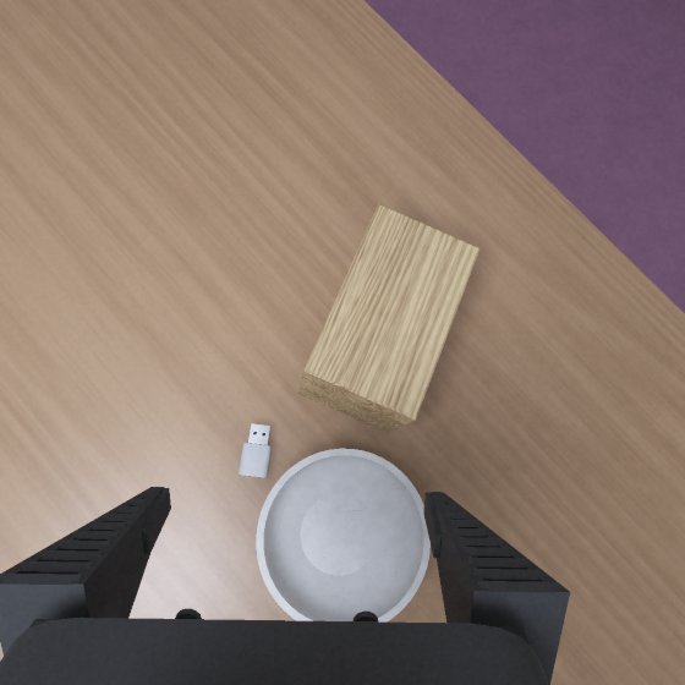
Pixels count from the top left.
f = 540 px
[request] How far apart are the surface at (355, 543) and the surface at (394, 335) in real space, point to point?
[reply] 13.0 centimeters
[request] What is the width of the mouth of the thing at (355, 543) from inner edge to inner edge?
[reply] 8.9 centimeters
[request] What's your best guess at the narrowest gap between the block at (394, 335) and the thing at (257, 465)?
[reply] 2.7 centimeters
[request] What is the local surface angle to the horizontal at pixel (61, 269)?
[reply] 0°
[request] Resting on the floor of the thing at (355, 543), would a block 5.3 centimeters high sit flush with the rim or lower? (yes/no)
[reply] No
